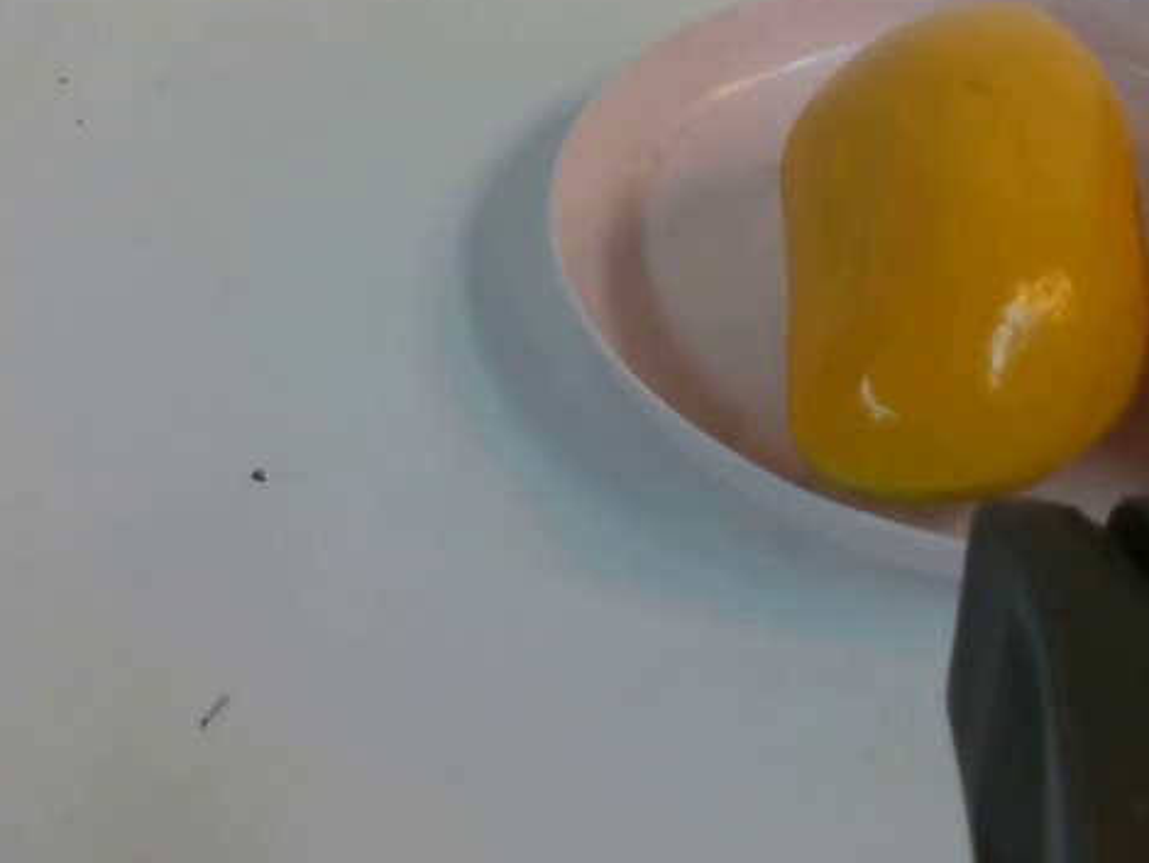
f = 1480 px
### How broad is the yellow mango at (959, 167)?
approx. 6.1cm

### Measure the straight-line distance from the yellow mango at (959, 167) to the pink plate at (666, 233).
approx. 9.0cm

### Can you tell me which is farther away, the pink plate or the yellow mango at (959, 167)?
the pink plate

